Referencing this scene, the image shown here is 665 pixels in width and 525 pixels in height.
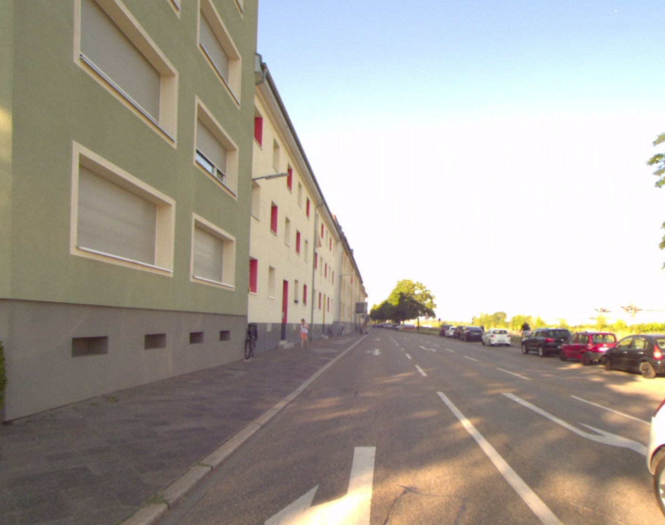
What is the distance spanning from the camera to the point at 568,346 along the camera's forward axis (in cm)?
1898

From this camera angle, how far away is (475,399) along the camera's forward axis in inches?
335

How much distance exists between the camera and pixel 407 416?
692cm

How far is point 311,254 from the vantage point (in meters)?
30.1

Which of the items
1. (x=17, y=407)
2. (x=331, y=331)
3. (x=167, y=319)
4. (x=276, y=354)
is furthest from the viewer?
(x=331, y=331)

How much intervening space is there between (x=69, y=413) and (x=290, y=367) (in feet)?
26.5

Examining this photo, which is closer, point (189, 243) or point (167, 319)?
point (167, 319)

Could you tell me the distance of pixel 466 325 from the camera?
46114 millimetres

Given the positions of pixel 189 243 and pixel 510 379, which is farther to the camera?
pixel 510 379

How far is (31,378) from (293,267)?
18188 millimetres

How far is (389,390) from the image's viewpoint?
9814 millimetres

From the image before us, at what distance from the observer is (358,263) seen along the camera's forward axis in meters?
64.3

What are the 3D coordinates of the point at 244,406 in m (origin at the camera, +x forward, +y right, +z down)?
(8.03, -1.68, 2.81)

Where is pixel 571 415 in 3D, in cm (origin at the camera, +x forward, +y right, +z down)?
(708, 448, 282)

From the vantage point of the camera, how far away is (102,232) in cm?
830

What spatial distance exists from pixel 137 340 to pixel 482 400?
23.6ft

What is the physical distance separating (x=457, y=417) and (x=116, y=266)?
21.6 feet

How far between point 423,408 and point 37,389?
6.12 meters

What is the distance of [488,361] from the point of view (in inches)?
718

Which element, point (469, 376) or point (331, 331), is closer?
point (469, 376)

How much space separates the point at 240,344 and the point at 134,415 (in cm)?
761

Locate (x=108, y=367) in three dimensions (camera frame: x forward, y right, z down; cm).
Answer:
(770, -394, 191)

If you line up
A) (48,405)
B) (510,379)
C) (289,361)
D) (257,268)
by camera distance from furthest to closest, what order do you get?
1. (257,268)
2. (289,361)
3. (510,379)
4. (48,405)
